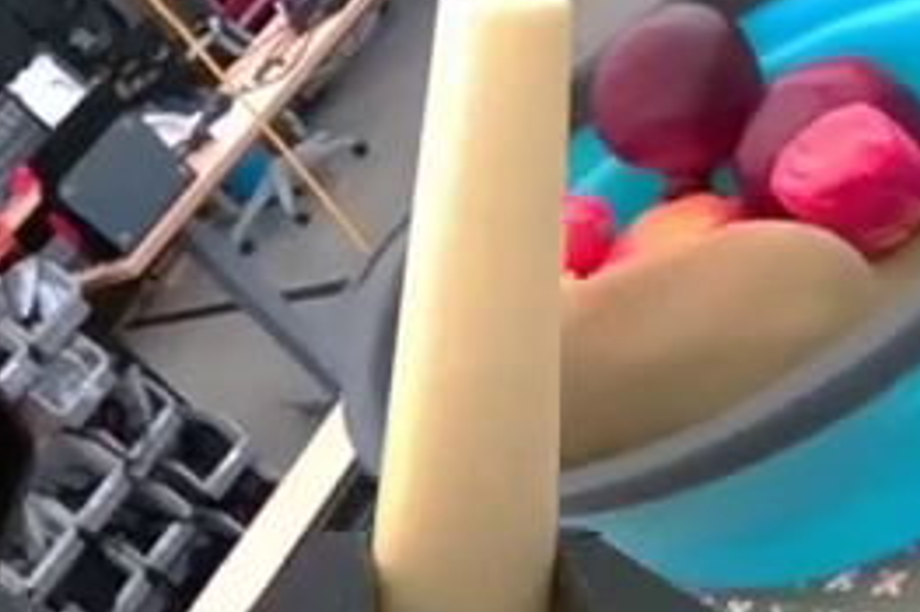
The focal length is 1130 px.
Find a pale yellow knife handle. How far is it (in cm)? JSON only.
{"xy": [470, 449], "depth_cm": 9.8}
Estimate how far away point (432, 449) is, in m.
0.098
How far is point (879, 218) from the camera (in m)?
0.227
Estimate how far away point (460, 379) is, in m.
0.097
